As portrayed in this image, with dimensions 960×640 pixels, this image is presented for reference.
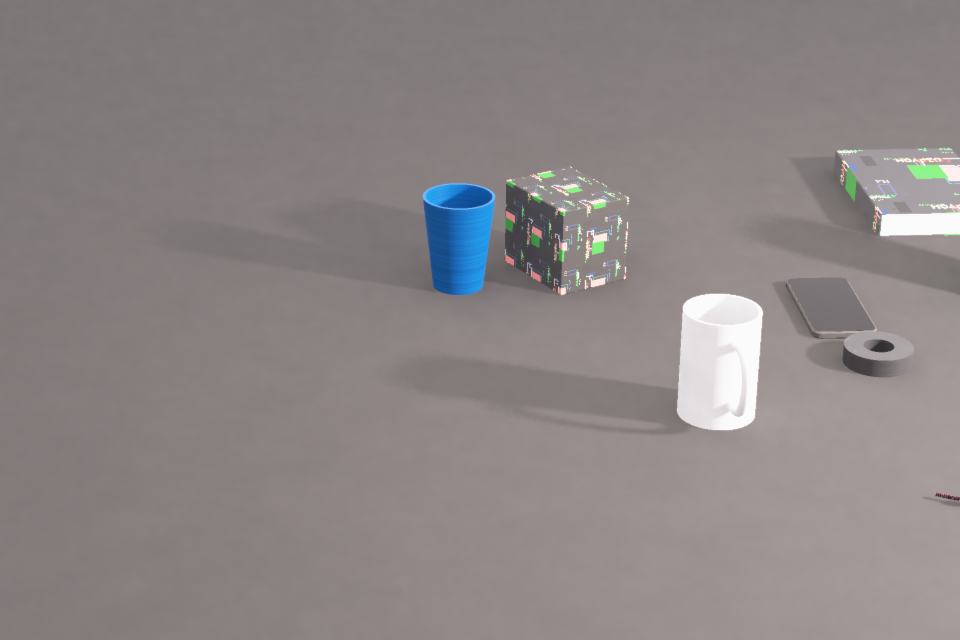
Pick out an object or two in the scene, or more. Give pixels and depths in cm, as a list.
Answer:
- box [566, 230]: 235.9 cm
- mug [719, 361]: 206.8 cm

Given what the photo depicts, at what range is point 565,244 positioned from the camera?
93.11 inches

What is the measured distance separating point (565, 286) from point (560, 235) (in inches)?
2.39

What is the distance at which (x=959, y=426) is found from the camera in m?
2.113

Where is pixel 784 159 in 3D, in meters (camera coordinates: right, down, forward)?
(0.393, -0.207, 2.794)

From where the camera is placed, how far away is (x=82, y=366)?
2208mm

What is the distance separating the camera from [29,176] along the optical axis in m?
2.700

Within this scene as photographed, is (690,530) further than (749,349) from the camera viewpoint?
No

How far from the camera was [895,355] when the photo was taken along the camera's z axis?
7.265 ft

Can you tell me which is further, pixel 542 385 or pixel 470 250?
pixel 470 250

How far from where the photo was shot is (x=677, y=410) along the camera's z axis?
6.995 ft

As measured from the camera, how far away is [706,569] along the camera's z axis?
186.1 cm

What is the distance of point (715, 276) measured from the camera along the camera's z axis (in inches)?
96.16

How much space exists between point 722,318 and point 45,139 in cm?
108.9

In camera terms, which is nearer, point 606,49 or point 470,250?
point 470,250

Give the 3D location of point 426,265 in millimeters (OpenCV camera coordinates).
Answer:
(-61, -62, 2460)

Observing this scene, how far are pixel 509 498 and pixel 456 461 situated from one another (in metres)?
0.085

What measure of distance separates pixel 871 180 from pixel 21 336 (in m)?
1.048
